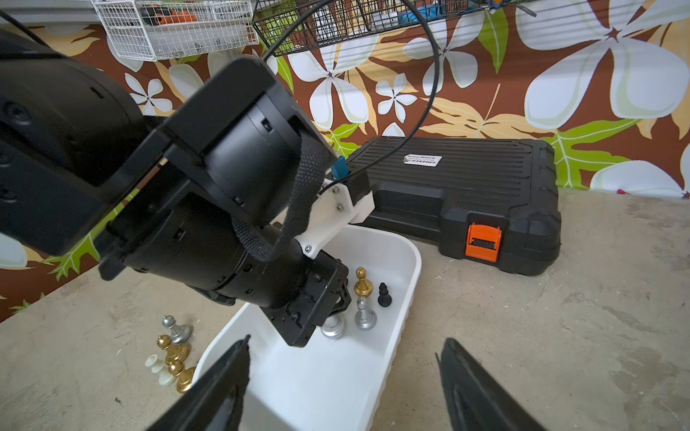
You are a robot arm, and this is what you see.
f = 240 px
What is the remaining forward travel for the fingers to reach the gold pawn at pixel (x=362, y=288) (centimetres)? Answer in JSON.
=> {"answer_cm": 18.4}
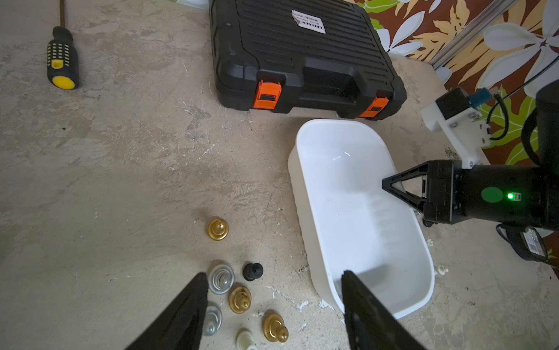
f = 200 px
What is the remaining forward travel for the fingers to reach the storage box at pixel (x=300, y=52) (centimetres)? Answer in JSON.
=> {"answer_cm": 30.4}
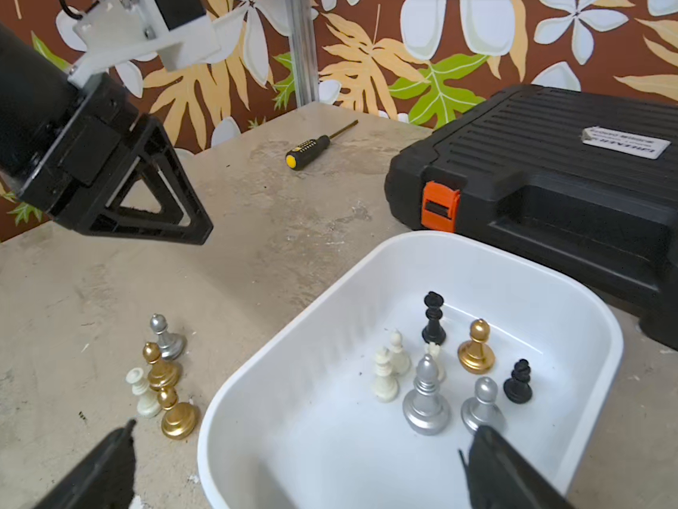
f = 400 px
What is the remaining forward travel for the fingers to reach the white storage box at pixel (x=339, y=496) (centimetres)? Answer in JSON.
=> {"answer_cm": 8.7}
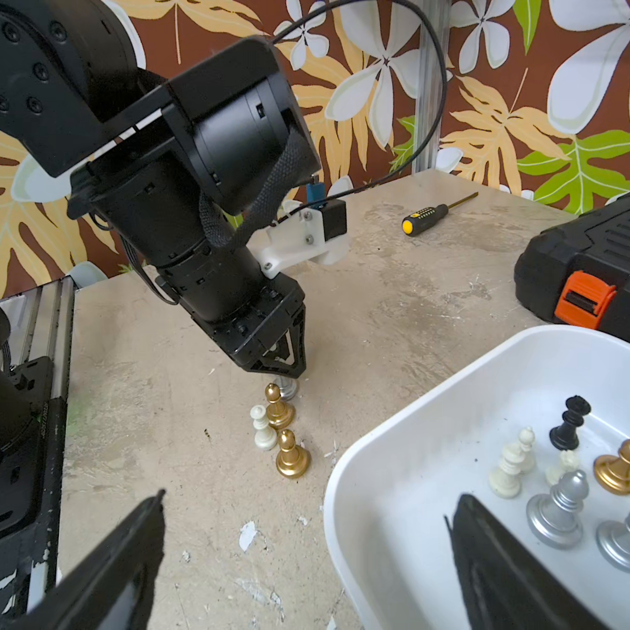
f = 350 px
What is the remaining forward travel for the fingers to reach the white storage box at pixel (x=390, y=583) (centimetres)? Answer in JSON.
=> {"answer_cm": 6.3}
